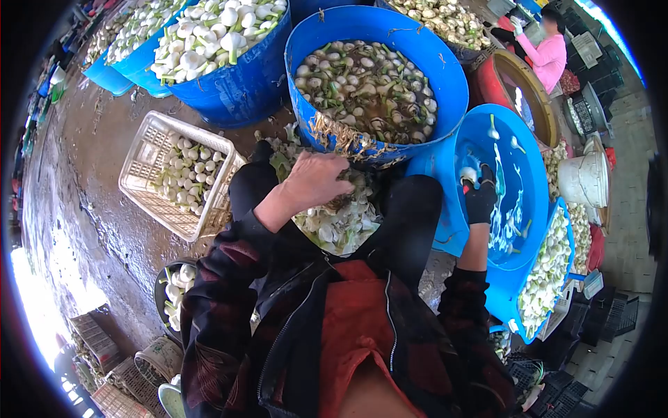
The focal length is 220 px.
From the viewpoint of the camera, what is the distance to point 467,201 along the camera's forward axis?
387 millimetres

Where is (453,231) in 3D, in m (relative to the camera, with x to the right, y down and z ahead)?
(0.358, 0.076, 0.584)

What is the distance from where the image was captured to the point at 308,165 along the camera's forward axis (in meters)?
0.319

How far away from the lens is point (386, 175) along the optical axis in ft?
3.138

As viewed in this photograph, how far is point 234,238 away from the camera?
0.269 meters

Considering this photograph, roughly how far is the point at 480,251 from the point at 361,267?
25.8 centimetres

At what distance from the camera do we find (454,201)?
1.701ft

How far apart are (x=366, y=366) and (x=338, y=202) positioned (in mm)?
524

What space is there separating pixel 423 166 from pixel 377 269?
17.35 inches

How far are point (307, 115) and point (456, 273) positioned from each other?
53.4 centimetres

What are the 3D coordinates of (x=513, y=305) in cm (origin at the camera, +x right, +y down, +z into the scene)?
(74.4, 41.2, 59.1)

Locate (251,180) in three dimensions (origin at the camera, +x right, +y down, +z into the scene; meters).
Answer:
(-0.187, -0.059, 0.448)

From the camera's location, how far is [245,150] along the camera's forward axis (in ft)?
2.970

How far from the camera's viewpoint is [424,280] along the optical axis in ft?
3.184

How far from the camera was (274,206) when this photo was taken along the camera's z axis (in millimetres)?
281

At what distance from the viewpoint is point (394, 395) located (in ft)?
0.469
